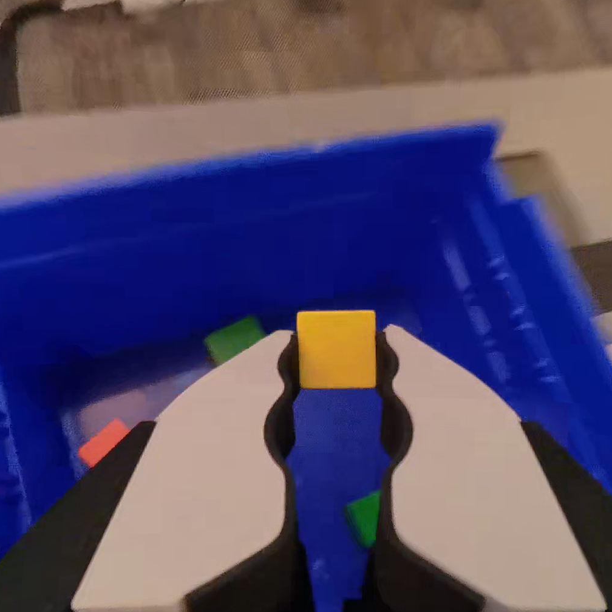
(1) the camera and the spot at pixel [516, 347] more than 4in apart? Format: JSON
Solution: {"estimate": true}
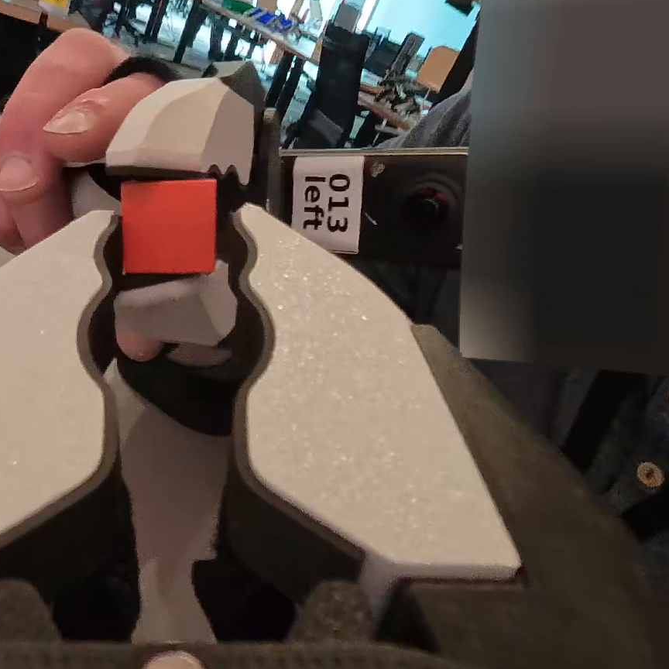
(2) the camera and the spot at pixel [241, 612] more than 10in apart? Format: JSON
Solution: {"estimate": true}
